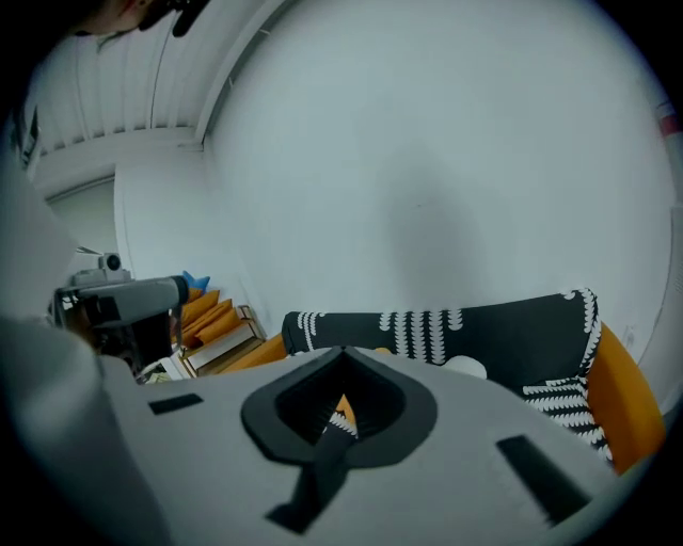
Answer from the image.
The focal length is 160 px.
Pixel <333, 254> and the white flower pillow at <467, 369> differ in depth, and the closer of them is the white flower pillow at <467, 369>.
The range from the camera to pixel <278, 296> is 118 cm.
Between pixel <416, 356> and pixel <458, 161>, the greater distance from the camera belongs to pixel <416, 356>.
